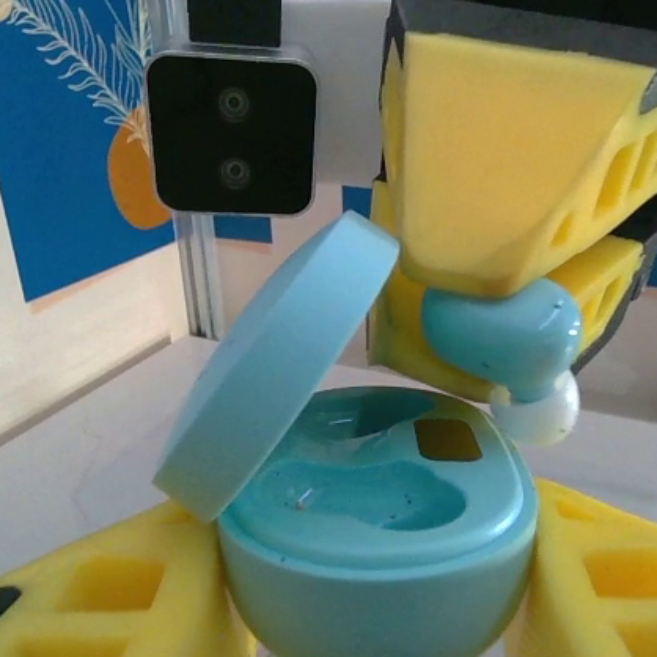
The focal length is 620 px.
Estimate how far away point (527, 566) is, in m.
0.071
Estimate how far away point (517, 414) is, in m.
0.081
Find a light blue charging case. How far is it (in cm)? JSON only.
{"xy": [374, 508], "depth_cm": 7.4}
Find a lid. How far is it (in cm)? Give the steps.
Location: (263, 374)
Endpoints: (176, 499), (367, 222)
Apparent size = √((367 − 176)² + (499 − 222)²) = 336 px
True size ≈ 3.7 cm
Depth = focal length × true size ÷ apparent size = 620 × 3.7 ÷ 336 = 6.8 cm
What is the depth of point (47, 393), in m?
0.715
